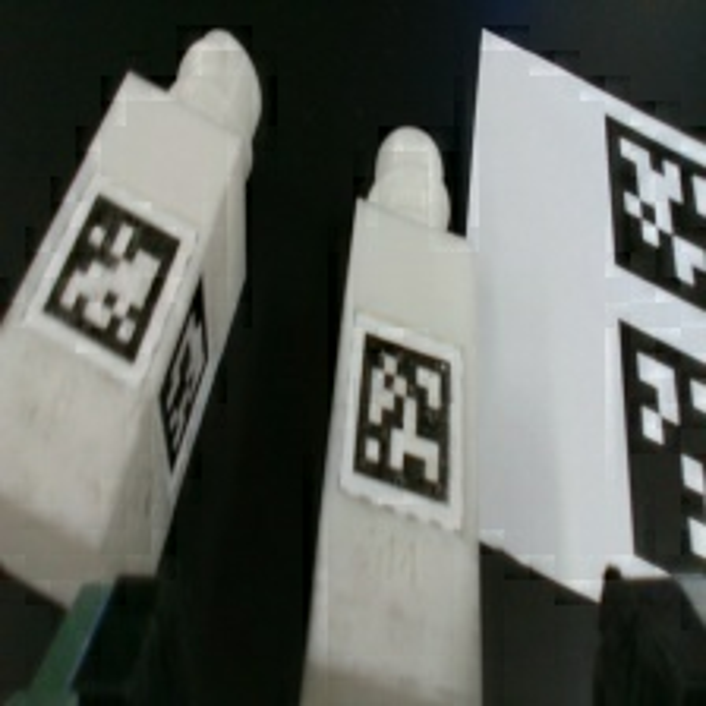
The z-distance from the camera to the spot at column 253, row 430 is 129mm.
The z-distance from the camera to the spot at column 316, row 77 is 179mm.
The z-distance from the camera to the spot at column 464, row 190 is 173mm.
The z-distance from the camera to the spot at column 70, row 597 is 103mm.
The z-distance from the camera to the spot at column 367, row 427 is 101mm.
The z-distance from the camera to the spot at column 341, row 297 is 148mm.
